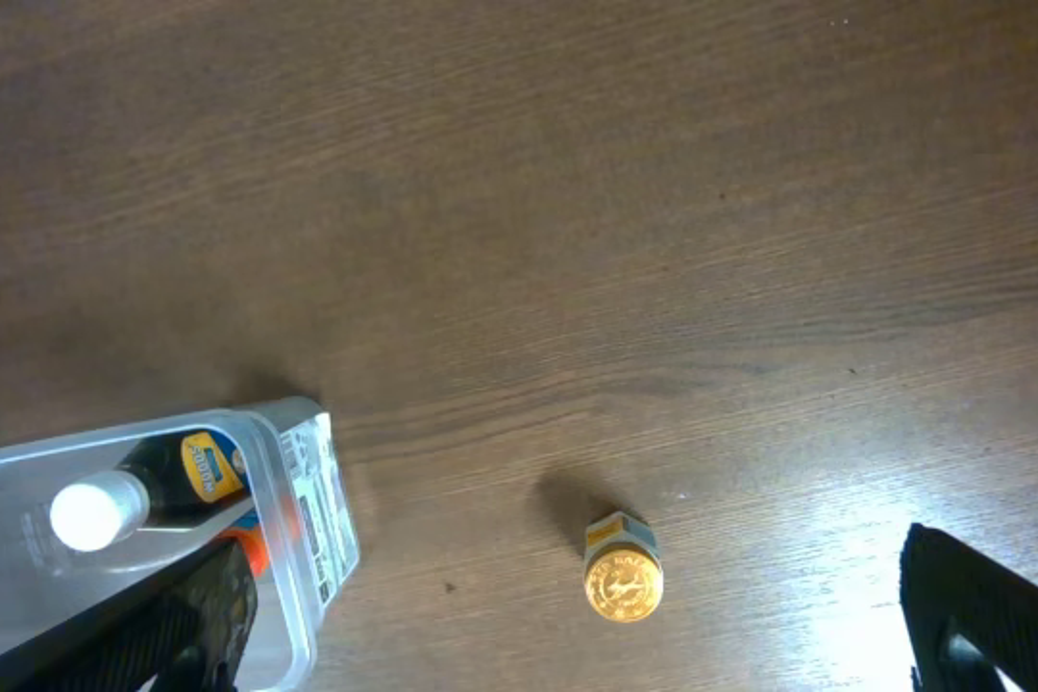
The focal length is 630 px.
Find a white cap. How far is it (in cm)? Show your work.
Pixel: (98, 510)
Edge pixels: (85, 477), (114, 540)
Size in the image = √((114 − 85)² + (540 − 477)²) = 69 px
Real size ≈ 2.9 cm
Depth = focal length × real size ÷ size in the image = 630 × 2.9 ÷ 69 = 26.5 cm
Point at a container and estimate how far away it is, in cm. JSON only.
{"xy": [22, 583], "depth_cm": 38.9}
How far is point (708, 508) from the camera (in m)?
0.36
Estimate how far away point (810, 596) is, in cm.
36.1
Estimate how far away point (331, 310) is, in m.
0.36
